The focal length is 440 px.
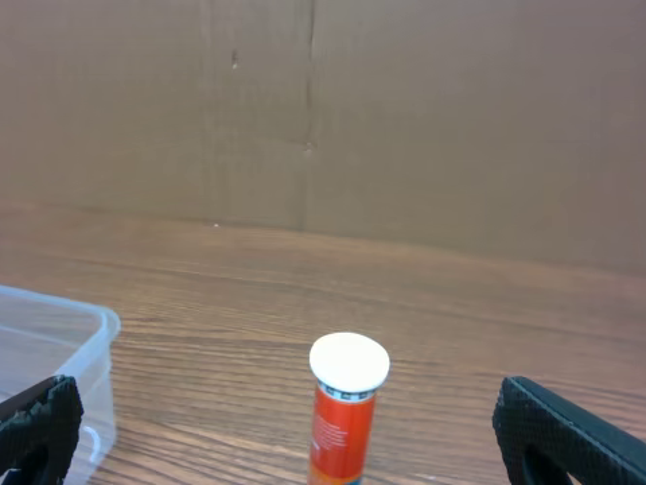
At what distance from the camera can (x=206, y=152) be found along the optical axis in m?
0.620

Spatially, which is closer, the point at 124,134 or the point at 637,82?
the point at 637,82

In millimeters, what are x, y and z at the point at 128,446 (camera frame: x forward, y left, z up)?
(293, 136, -143)

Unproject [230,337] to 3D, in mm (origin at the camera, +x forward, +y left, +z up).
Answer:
(414, 89, -91)

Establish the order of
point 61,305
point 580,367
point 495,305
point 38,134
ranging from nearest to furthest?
point 61,305 < point 580,367 < point 495,305 < point 38,134

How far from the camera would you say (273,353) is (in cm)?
40.0

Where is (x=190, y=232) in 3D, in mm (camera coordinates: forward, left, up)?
(626, 195, 15)

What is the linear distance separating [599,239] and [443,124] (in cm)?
25.8

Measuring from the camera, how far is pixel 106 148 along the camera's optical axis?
0.634 m

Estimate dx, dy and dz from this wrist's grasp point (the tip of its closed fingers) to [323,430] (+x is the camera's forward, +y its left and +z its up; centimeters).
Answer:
(9.8, -0.9, -4.8)

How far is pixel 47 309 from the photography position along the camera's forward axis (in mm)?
269

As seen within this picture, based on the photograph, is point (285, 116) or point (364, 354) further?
point (285, 116)

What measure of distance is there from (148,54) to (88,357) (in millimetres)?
481

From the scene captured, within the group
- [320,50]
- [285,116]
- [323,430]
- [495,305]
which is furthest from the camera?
[285,116]

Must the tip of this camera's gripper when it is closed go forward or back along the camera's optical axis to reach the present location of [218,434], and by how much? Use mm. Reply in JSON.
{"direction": "forward", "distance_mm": 217}

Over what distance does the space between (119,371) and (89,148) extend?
42.1cm

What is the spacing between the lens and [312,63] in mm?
555

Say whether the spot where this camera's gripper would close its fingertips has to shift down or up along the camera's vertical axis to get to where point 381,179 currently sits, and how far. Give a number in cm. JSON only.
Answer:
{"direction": "up", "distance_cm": 12.0}

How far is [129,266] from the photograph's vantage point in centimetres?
52.1

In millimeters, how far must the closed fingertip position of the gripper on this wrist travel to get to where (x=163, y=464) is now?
243

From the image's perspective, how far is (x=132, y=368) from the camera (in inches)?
14.31

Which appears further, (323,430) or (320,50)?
(320,50)

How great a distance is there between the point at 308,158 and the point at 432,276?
228 mm

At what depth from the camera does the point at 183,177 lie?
641 mm

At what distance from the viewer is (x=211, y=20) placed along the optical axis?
54.5 cm

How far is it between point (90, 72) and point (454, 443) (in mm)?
632

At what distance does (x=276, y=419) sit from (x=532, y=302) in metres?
0.337
